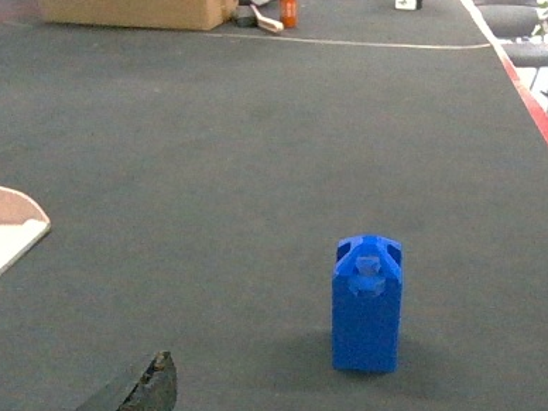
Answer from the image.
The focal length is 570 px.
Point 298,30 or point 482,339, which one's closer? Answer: Point 482,339.
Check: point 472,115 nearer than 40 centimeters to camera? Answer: Nope.
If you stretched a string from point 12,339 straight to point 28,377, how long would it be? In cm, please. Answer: 5.1 centimeters.
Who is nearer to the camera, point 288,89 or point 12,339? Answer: Point 12,339.
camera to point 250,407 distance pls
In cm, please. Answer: 36.1 centimeters.
